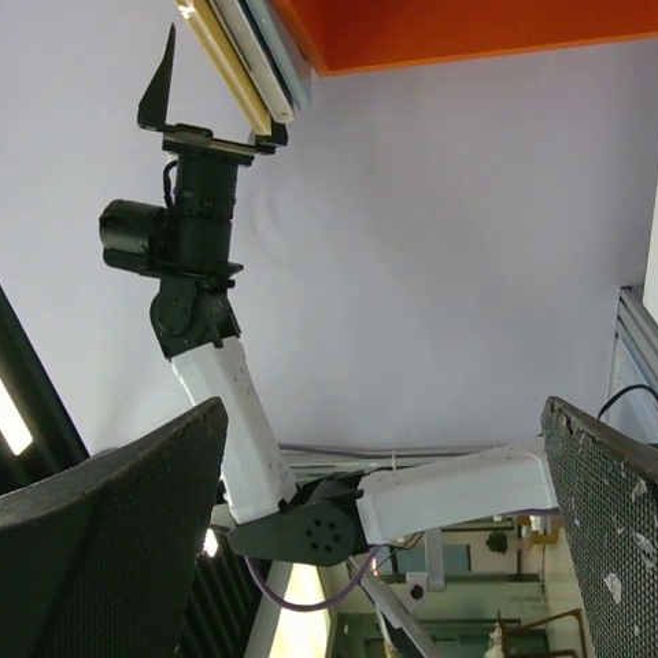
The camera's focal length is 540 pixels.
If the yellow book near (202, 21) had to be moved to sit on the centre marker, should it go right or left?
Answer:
Right.
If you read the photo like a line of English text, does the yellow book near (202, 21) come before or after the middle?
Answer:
Before.
